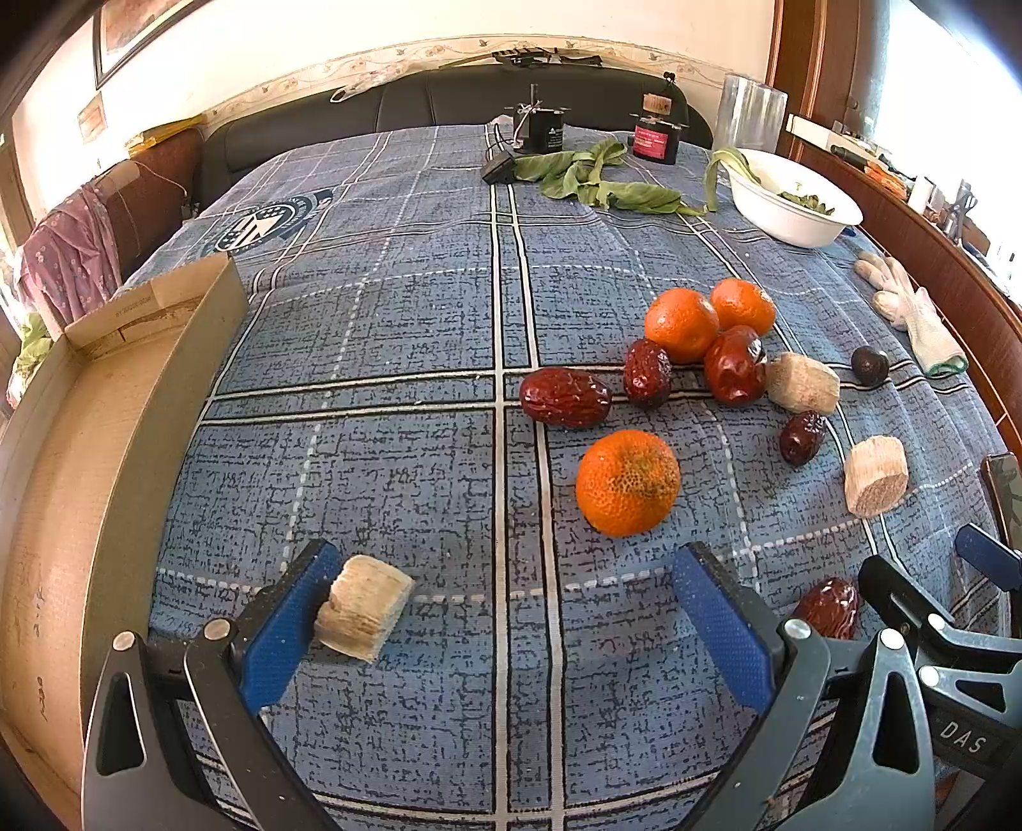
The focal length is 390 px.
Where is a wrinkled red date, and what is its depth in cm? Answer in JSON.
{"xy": [562, 396], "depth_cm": 13.4}
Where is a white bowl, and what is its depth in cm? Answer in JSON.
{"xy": [785, 220], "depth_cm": 23.2}
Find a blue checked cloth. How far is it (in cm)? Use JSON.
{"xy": [544, 685], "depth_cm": 9.0}
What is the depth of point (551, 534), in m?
0.117
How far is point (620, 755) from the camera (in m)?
0.076
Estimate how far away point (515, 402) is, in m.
0.148
